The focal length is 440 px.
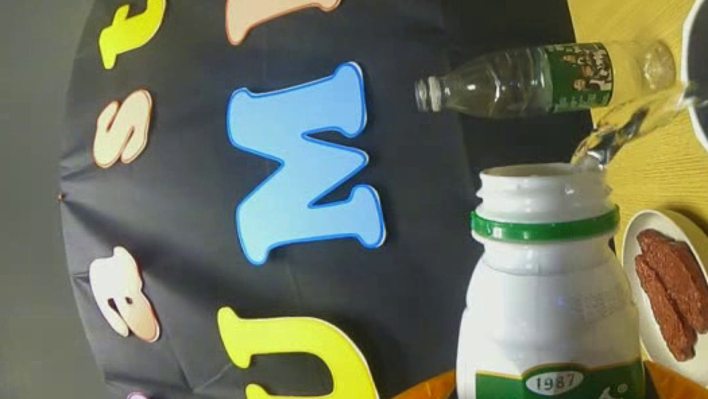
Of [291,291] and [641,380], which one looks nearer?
[641,380]

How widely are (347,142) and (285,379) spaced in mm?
501

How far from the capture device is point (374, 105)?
0.727m

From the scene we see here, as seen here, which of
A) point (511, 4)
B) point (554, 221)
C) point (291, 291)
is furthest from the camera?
point (291, 291)

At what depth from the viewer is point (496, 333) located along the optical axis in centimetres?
10.0

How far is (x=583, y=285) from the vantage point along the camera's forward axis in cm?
9.2

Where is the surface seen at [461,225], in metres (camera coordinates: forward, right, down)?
(0.672, 0.167, 0.047)

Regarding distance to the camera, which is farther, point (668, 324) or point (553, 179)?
point (668, 324)

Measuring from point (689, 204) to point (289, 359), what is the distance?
715 millimetres

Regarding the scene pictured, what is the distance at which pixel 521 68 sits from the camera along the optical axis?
0.280 metres

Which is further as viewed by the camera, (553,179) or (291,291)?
(291,291)

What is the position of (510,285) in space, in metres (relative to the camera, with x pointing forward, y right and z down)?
(0.099, 0.036, 0.024)

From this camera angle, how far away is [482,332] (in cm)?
10.5

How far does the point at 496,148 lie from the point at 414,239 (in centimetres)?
20.9

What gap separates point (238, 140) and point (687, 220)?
29.27 inches

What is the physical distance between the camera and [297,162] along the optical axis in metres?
0.771

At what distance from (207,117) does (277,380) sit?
1.869ft

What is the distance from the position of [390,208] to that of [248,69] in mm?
420

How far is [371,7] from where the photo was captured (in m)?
0.739

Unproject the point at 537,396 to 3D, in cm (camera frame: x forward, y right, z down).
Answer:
(9.1, 3.9, 5.6)

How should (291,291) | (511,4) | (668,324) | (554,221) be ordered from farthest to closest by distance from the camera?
(291,291) → (511,4) → (668,324) → (554,221)

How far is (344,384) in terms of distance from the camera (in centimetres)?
72.8

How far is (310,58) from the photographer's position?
77.4cm
